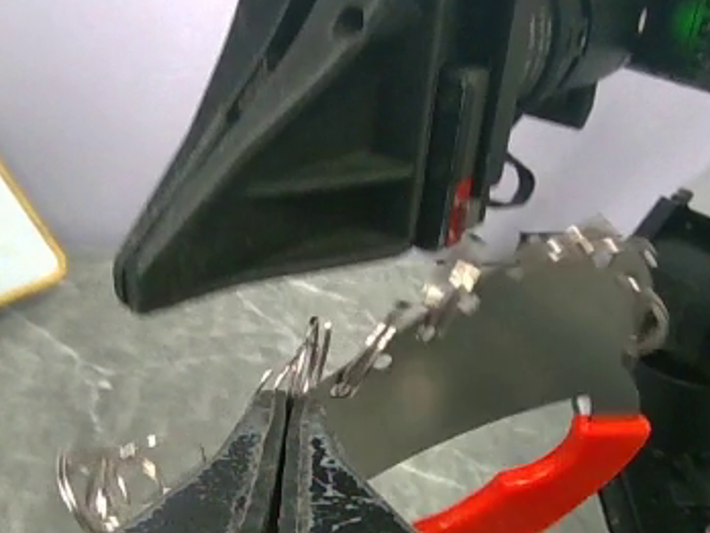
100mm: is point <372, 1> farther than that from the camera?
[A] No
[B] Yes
B
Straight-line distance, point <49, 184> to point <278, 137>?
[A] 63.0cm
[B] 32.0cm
A
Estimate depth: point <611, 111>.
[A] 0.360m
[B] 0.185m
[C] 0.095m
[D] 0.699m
D
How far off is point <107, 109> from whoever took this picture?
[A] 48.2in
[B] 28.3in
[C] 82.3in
B
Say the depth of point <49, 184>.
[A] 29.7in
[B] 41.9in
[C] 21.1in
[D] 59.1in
A
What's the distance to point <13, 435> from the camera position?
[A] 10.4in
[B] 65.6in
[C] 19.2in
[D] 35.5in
C
